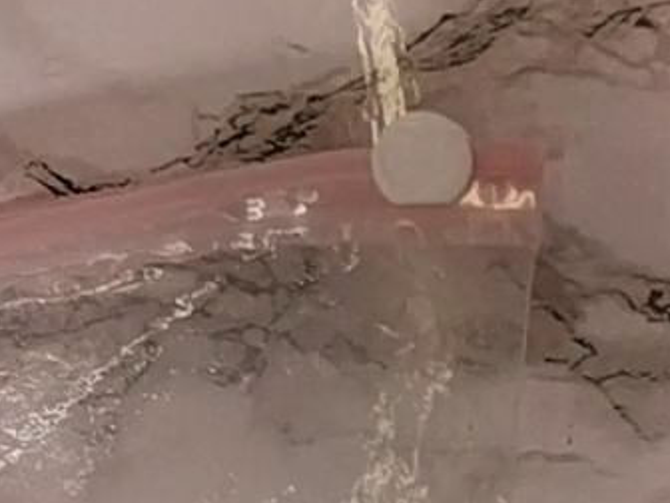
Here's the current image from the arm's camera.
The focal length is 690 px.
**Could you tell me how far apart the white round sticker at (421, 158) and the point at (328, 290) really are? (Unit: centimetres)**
3.3 centimeters.

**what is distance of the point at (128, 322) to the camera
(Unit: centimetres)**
15.4 centimeters.

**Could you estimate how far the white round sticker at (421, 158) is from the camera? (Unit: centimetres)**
13.0 centimeters.

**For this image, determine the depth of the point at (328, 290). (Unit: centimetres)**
14.1 centimeters.

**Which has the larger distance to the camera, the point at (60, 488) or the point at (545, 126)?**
The point at (60, 488).

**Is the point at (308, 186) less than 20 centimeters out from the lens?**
Yes.

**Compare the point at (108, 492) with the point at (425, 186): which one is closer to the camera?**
The point at (425, 186).

